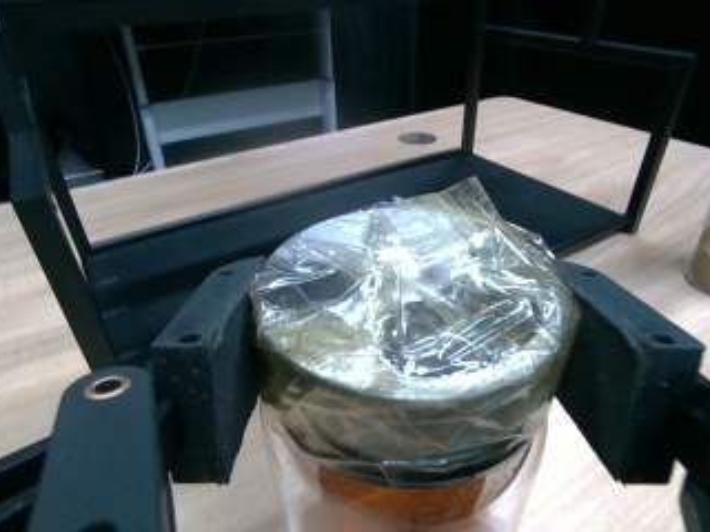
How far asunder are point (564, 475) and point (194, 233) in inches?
10.59

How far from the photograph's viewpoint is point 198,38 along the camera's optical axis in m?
1.474

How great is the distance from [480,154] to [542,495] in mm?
361

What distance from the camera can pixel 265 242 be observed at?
327mm

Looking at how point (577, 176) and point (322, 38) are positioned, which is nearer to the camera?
point (577, 176)

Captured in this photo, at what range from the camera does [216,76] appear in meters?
1.556

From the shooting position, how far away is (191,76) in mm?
1523

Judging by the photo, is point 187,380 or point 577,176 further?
point 577,176

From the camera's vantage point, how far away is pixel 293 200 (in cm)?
38.2

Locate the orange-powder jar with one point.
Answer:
[411, 333]

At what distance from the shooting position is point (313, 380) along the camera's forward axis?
0.072 m

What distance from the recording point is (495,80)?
1.424 m

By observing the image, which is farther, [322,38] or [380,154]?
[322,38]

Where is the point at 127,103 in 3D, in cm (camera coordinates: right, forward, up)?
(-77.1, 161.4, 55.3)

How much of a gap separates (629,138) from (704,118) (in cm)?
87.9

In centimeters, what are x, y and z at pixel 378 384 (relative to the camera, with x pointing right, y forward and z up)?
(0.3, 6.9, -1.7)

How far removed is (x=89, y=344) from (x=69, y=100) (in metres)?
1.812

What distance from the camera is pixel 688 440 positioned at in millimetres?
69
